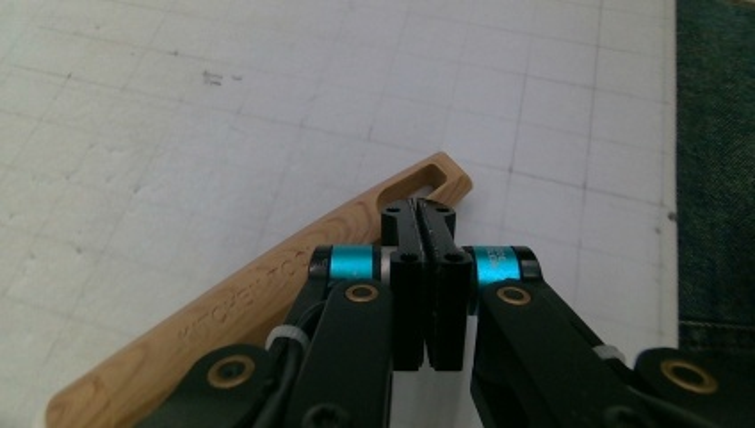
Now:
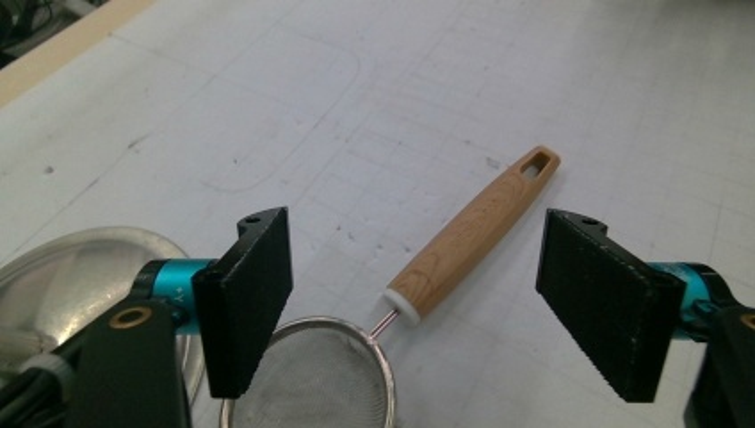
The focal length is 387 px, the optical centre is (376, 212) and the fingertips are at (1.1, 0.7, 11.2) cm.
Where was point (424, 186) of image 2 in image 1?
[108, 138]
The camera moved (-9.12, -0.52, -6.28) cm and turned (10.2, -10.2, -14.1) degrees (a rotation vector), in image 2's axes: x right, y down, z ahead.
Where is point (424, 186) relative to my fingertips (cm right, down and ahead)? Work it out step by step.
Match in image 1: (108, 138)
Lens distortion: small
Without the rotation = (108, 138) rotated by (-10.2, 10.2, 14.1) degrees = (219, 163)
Disparity in x = 219 − 424 = -205 px
Pixels from centre = 219 − 376 = -157 px
Depth = (focal length × move right − pixels from centre × move ahead) ÷ disparity = (387 × (-9.12) − (-157) × (-6.28)) ÷ (-205) = (-3529.44 − 985.96) ÷ (-205) = -4515.4 ÷ (-205) = 22.0 cm
Right of the camera = (x − centre x) × depth ÷ focal length = (424 − 376) × 22.0 ÷ 387 = 2.7 cm
Down from the camera = (y − centre y) × depth ÷ focal length = (186 − 212) × 22.0 ÷ 387 = -1.5 cm
Offset = (right, down, depth) − fingertips = (2.7, -1.5, 22.0) − (1.1, 0.7, 11.2) = (1.6, -2.2, 10.8) cm
Between the fingers? no
